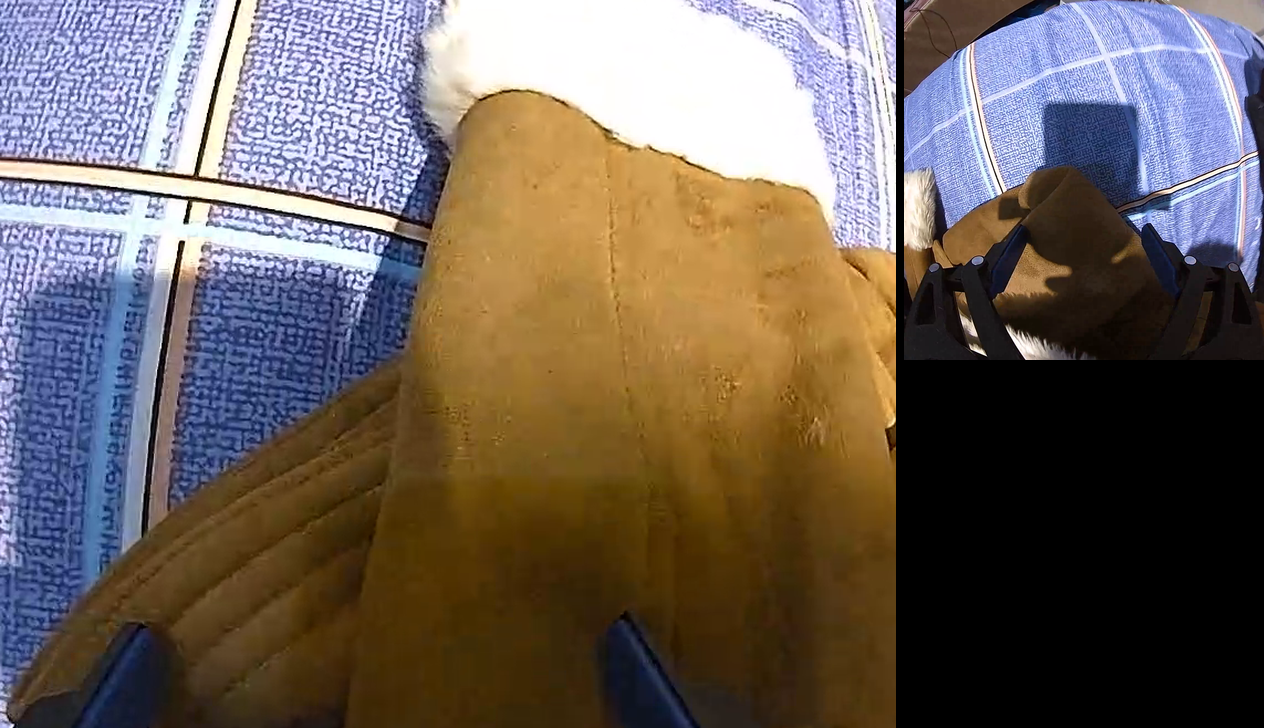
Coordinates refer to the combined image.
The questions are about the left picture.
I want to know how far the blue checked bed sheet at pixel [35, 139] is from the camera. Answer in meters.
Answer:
0.173 meters
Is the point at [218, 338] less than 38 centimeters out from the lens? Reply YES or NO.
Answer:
YES
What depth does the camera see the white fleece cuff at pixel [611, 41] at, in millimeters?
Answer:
215 millimeters
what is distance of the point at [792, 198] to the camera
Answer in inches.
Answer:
8.0 inches
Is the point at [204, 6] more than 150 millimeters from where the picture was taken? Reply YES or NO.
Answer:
YES
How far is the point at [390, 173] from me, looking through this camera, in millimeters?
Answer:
208 millimeters
